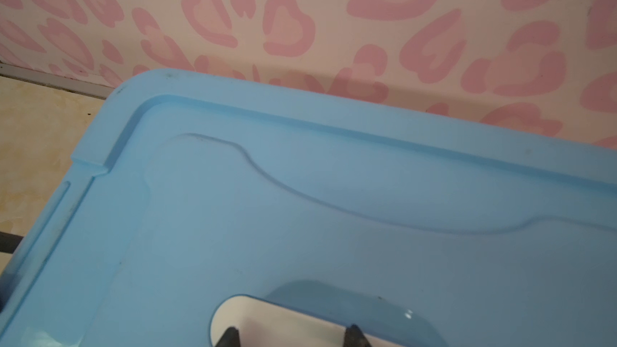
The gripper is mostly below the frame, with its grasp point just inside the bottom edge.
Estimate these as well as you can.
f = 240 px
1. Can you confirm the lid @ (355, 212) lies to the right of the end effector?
Yes
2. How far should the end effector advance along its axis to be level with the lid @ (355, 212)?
1.6 in ahead.
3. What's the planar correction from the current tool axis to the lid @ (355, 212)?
It's 1.3 in to the right and 1.2 in up.
